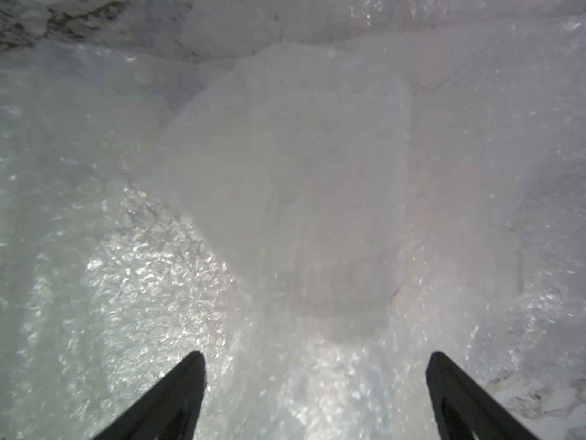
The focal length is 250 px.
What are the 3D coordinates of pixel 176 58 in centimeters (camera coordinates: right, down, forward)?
(-6.3, -8.3, 14.2)

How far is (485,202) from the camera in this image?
0.564 feet

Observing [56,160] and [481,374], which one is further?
[481,374]

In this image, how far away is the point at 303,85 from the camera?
0.147m

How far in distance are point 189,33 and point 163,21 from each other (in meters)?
0.014

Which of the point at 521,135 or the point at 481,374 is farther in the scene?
the point at 481,374

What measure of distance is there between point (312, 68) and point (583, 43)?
18.1cm

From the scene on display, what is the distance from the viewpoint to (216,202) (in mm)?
162

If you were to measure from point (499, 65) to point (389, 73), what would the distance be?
0.074 meters

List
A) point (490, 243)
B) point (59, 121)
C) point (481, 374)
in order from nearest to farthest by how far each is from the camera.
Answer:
point (59, 121) → point (490, 243) → point (481, 374)

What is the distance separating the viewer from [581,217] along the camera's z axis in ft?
0.592

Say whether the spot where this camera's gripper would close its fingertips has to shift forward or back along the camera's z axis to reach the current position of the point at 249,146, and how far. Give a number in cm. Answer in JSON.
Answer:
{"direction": "forward", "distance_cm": 6.1}

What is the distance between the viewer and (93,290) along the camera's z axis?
0.172 m

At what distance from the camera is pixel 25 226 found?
16.0cm

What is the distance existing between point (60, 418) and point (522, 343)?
387 millimetres

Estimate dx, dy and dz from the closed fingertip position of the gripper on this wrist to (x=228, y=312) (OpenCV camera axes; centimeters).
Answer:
(-5.3, 1.1, 8.8)

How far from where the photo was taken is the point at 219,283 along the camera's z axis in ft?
0.577

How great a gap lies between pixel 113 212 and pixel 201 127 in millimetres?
73

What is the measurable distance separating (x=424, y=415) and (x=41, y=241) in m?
0.328

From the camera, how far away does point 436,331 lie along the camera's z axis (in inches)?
7.83

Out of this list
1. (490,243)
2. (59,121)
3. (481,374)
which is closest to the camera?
(59,121)

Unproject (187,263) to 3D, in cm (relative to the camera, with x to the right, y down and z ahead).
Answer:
(-7.0, 2.7, 17.1)

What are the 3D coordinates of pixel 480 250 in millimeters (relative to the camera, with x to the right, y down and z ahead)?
(148, 22, 182)

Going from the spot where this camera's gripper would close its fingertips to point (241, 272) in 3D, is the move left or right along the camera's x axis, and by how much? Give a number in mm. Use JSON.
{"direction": "left", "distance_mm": 43}

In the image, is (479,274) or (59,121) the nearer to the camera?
(59,121)

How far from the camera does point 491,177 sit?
0.549ft

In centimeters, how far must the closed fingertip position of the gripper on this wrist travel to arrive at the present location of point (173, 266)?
11.8
